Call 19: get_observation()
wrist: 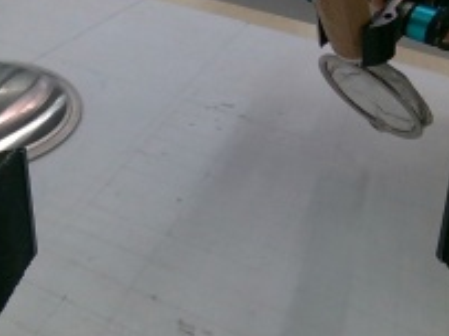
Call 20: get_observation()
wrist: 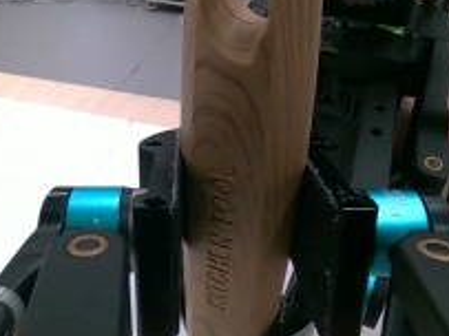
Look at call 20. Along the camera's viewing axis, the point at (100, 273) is 6.5 centimeters out.
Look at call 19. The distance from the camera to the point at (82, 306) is 21.2 centimeters.
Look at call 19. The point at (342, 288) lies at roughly 24.7 centimeters from the camera.
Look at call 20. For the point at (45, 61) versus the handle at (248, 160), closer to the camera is the handle at (248, 160).
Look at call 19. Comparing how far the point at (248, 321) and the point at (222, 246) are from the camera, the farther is the point at (222, 246).
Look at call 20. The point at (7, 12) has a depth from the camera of 269.7 centimeters.
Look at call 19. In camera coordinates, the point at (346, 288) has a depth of 24.8 centimeters.
